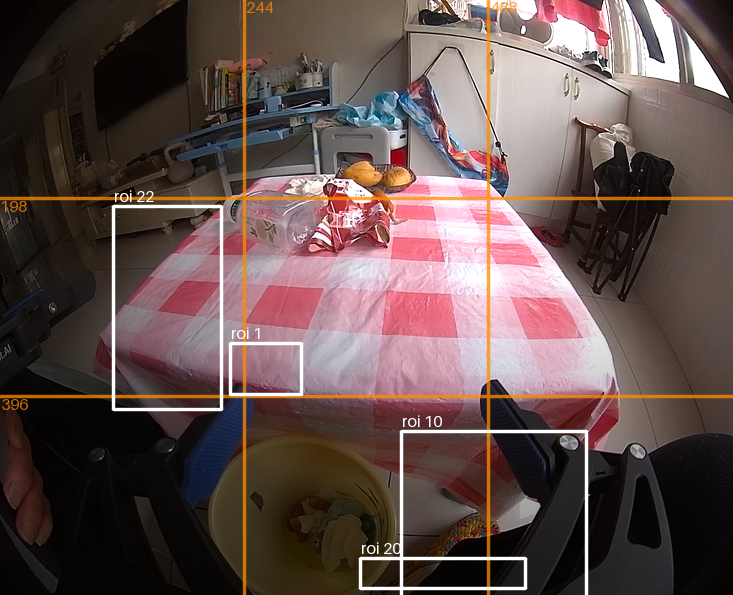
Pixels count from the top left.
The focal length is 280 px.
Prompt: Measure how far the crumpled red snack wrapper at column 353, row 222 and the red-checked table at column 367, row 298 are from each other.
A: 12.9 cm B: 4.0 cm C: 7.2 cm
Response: A: 12.9 cm

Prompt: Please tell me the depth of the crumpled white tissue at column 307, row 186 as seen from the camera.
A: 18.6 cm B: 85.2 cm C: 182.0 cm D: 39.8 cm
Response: D: 39.8 cm

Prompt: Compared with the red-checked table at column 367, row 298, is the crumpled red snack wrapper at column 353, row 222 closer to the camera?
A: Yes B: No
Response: B: No

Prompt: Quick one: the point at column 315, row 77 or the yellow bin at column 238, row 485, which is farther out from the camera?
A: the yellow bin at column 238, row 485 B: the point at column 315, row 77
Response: B: the point at column 315, row 77

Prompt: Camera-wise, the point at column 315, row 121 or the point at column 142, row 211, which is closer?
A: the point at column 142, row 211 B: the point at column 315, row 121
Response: B: the point at column 315, row 121

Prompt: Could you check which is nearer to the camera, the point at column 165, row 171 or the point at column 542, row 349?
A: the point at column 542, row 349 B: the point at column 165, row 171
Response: A: the point at column 542, row 349

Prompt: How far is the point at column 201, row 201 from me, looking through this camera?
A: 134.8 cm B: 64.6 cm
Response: A: 134.8 cm

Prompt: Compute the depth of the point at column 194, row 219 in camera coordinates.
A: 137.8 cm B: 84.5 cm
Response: A: 137.8 cm

